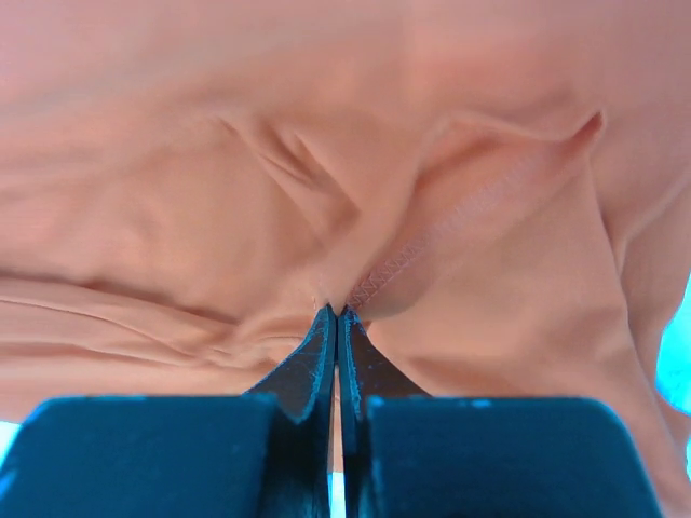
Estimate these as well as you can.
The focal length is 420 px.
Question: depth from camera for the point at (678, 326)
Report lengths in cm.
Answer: 17.6 cm

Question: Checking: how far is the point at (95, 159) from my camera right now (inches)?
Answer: 7.6 in

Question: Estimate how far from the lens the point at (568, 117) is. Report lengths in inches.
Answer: 6.3 in

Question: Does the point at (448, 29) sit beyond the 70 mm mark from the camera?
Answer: yes

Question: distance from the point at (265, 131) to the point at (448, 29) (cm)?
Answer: 8.4 cm

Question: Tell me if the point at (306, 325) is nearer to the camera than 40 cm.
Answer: yes

